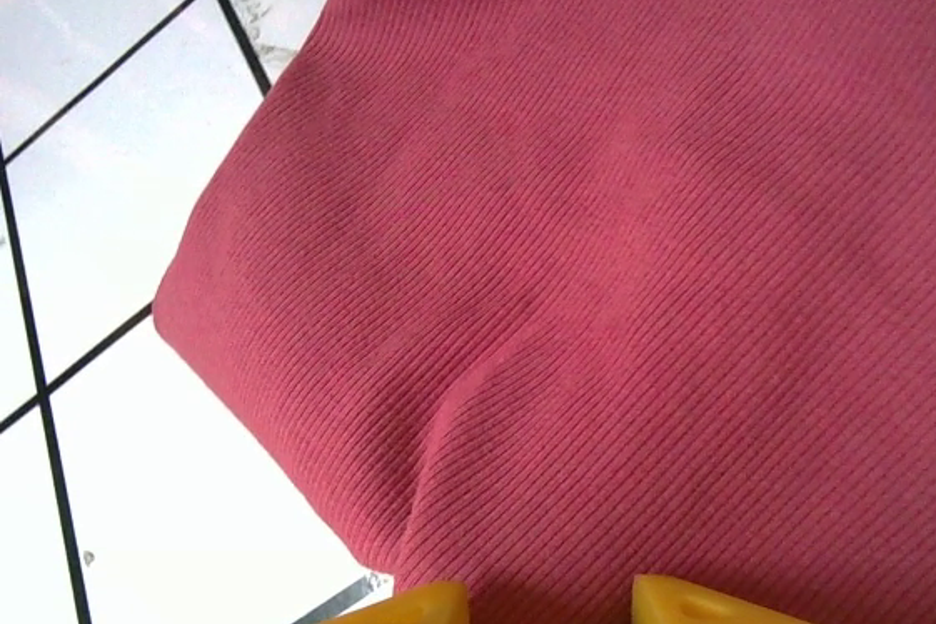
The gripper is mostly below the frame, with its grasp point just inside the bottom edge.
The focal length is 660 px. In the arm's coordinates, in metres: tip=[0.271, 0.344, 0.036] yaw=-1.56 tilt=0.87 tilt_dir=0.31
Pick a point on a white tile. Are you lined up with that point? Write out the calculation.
White tile: pixel (212, 554)
Where the gripper would land, going straight down: (547, 614)
Error right in the picture ≈ -0.089 m
Error up in the picture ≈ 0.013 m
Picture right, in the arm's axes = (cos(yaw), sin(yaw)) = (cos(-1.56), sin(-1.56)) = (0.011, -1.000)
Picture up, in the arm's axes = (-sin(yaw), cos(yaw)) = (1.000, 0.011)
Move = error right * picture right + error up * picture up = -0.089 * (0.011, -1.000) + 0.013 * (1.000, 0.011) = (0.012, 0.089) m
Goal = tip + move = (0.271, 0.344) + (0.012, 0.089) = (0.283, 0.433) m
Distance to move = sqrt(0.012^2 + 0.089^2) = 0.090 m
Lined up (within 0.02 m)? 0.090 >= 0.02, so no
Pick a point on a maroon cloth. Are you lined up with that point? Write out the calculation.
Maroon cloth: pixel (603, 272)
Where the gripper would land, going straight down: (547, 614)
Error right in the picture ≈ 0.009 m
Error up in the picture ≈ 0.055 m
Picture right, in the arm's axes = (cos(yaw), sin(yaw)) = (cos(-1.56), sin(-1.56)) = (0.011, -1.000)
Picture up, in the arm's axes = (-sin(yaw), cos(yaw)) = (1.000, 0.011)
Move = error right * picture right + error up * picture up = 0.009 * (0.011, -1.000) + 0.055 * (1.000, 0.011) = (0.055, -0.008) m
Goal = tip + move = (0.271, 0.344) + (0.055, -0.008) = (0.326, 0.336) m
Distance to move = sqrt(0.055^2 + (-0.008)^2) = 0.056 m
Lined up (within 0.02 m)? 0.056 >= 0.02, so no
